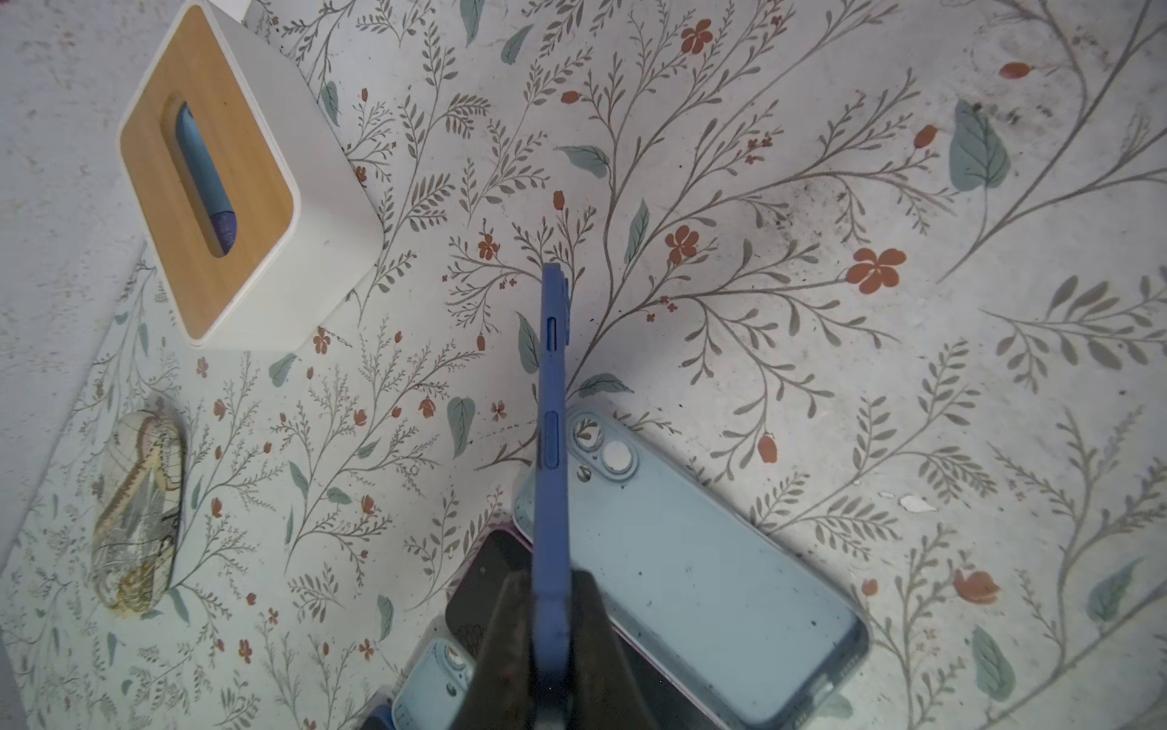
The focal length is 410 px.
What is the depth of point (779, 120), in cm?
17.7
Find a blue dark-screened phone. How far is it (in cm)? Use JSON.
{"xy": [553, 541], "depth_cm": 8.2}
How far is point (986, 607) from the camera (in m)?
0.149
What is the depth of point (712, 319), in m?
0.187
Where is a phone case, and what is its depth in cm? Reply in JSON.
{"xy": [751, 632], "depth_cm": 17.8}
